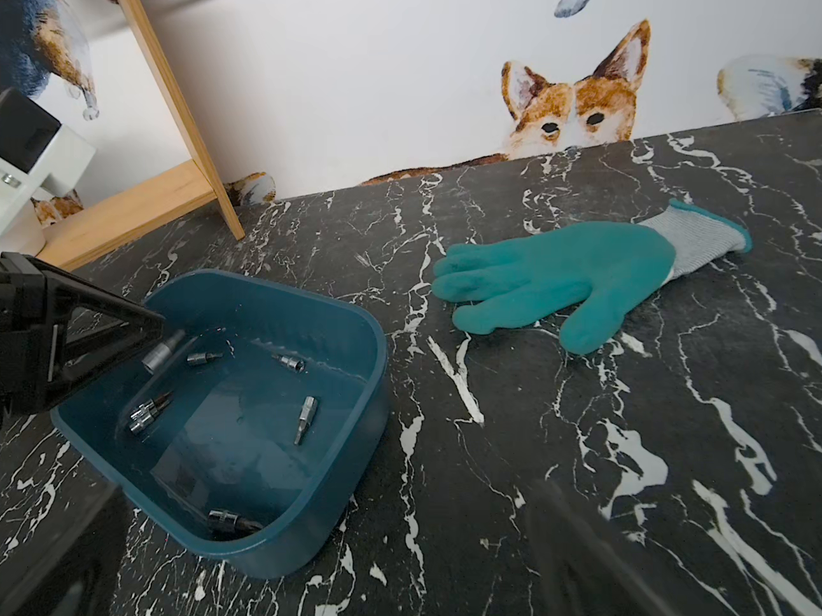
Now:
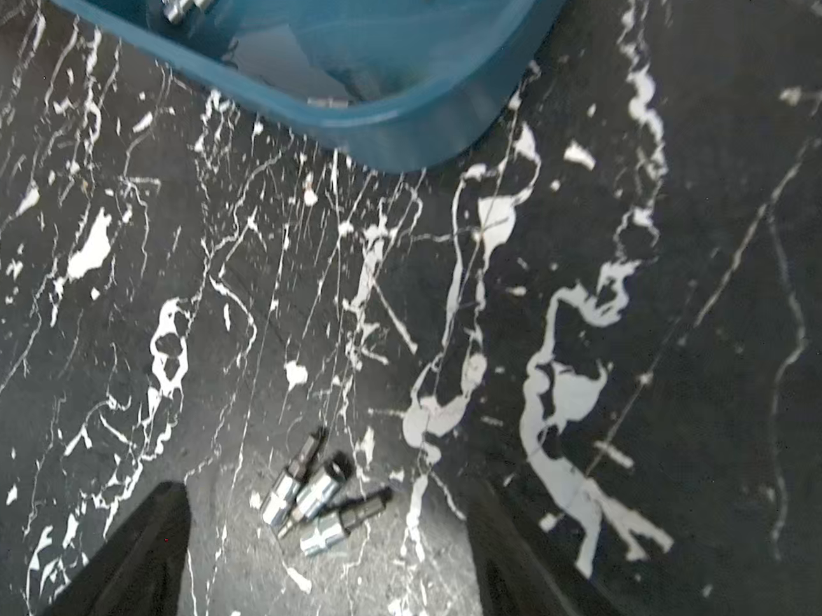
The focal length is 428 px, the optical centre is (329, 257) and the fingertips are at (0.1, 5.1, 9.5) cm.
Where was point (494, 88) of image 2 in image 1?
[323, 519]
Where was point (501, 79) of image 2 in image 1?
[327, 514]
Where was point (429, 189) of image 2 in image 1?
[284, 593]
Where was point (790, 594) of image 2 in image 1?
out of view
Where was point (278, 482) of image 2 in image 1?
out of view
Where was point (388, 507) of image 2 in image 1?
out of view
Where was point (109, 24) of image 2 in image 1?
[76, 442]
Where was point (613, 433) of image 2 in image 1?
out of view
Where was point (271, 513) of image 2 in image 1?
out of view
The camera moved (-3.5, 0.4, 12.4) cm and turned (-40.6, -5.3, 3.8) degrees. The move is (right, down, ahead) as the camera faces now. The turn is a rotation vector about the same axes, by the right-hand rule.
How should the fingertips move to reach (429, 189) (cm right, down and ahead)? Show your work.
Same point in image 1: (284, 593)
Lens distortion: small
Corrected for the turn = (284, 593) rotated by (40.6, 5.3, -3.8) degrees = (339, 239)
Shift in x = 339 - 429 = -90 px
Pixels from centre = 339 - 329 = 10 px
Depth = (focal length * move right - pixels from centre * move ahead) / shift = (428 * (-3.5) - 10 * 12.4) / (-90) = (-1498 - 124) / (-90) = -1622 / (-90) = 18.0 cm
Right of the camera ~ 4.2 cm
Down from the camera ~ -2.7 cm
From the fingertips = (right, down, depth) - fingertips = (4.2, -2.7, 18.0) - (0.1, 5.1, 9.5) = (4.1, -7.8, 8.5) cm
Is that point where the fingertips would close? no
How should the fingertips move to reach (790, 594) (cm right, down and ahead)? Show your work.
Same point in image 1: out of view, so can't triangulate
Depth by eye ~ 11.3 cm
Right of the camera ~ 12.2 cm
Down from the camera ~ 8.3 cm
From the fingertips = (right, down, depth) - fingertips = (12.2, 8.3, 11.3) - (0.1, 5.1, 9.5) = (12.1, 3.2, 1.8) cm
Is that point where the fingertips would close? no
